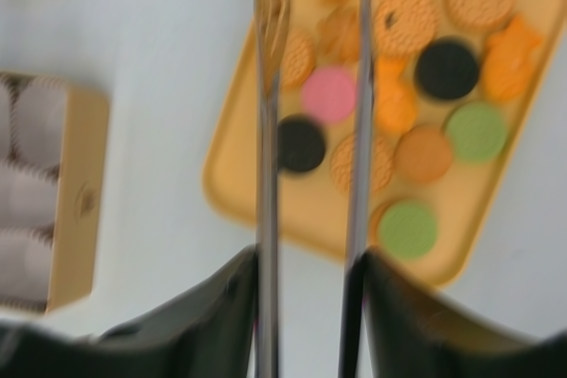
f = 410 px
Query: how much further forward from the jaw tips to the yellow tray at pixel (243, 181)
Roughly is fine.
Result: 15 cm
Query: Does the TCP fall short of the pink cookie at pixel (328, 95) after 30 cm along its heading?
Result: no
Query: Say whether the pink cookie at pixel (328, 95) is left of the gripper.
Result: no
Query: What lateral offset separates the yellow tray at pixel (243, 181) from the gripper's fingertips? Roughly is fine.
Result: left by 6 cm
